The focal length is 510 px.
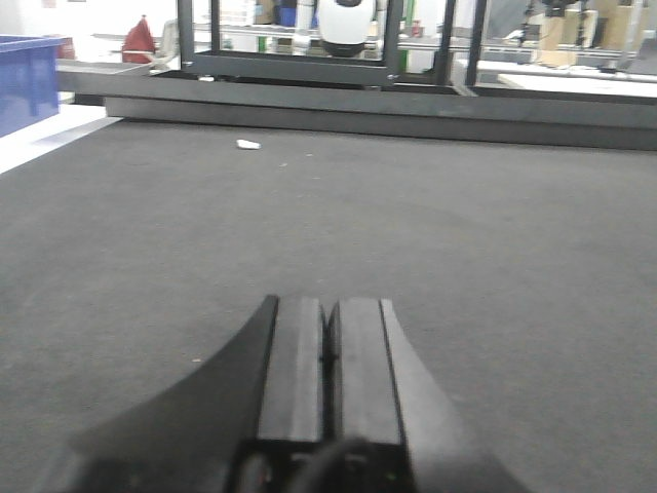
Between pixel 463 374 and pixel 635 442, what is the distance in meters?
0.099

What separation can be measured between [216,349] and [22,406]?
114 millimetres

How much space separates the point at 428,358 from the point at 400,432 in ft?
0.940

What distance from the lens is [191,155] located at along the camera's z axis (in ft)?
2.591

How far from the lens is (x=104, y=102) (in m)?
1.025

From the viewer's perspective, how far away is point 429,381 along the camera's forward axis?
9.1 centimetres

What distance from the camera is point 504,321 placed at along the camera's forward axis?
0.395 m

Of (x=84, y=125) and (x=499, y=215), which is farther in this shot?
(x=84, y=125)

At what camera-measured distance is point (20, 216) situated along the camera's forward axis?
1.778 feet

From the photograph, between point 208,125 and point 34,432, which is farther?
point 208,125

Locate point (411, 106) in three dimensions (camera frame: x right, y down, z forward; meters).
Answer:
(0.177, -0.221, 0.954)

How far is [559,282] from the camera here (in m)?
0.461

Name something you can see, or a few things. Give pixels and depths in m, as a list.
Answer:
- blue bin (26,82): 0.915 m

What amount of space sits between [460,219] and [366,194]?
12.7 centimetres

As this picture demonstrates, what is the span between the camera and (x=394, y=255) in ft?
1.628

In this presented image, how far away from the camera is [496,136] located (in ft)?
3.162

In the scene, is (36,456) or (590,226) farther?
(590,226)

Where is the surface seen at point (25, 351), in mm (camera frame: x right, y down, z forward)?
(-189, 83, 331)
